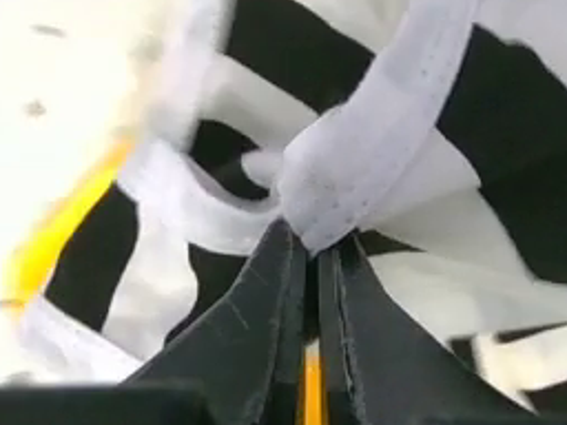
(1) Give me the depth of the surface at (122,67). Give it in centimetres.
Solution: 29.0
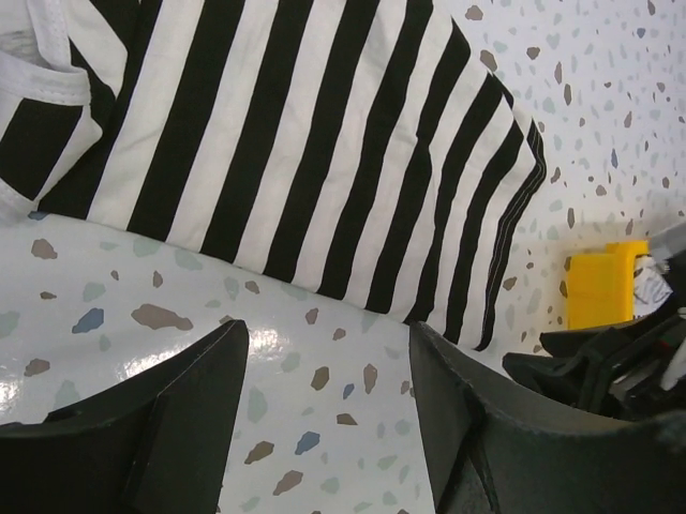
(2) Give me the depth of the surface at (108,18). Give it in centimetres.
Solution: 20.3
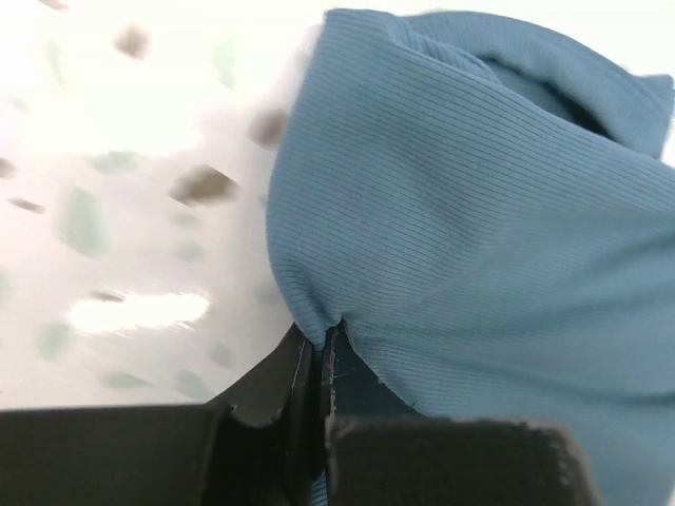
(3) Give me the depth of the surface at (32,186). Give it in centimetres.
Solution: 12.9
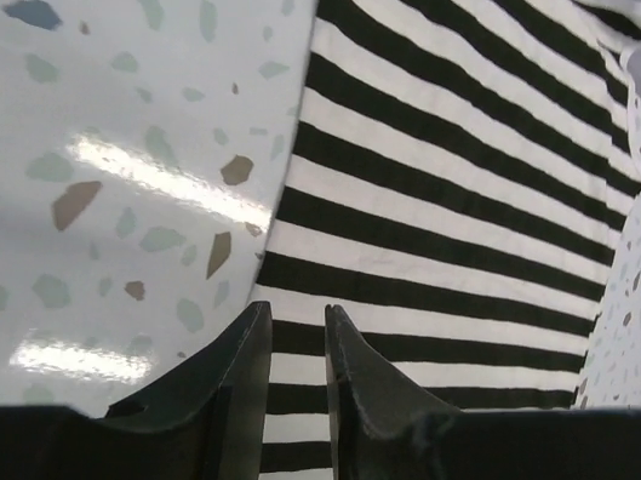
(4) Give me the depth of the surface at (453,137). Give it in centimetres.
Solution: 33.5
